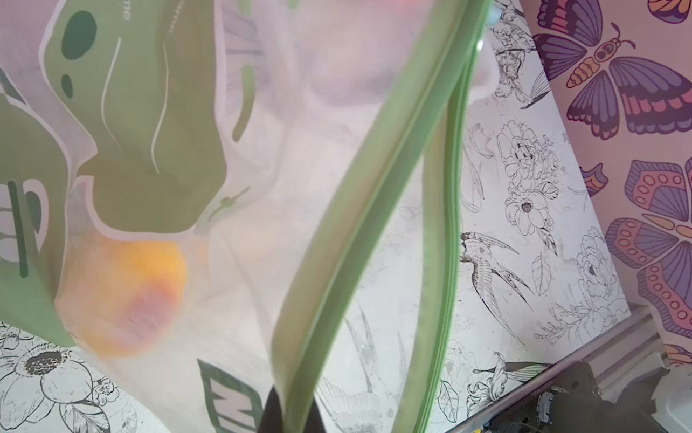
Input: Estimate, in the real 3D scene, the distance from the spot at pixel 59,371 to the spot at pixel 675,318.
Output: around 82.5 cm
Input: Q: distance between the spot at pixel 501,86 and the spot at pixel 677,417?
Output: around 44.5 cm
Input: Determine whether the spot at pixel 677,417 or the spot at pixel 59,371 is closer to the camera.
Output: the spot at pixel 59,371
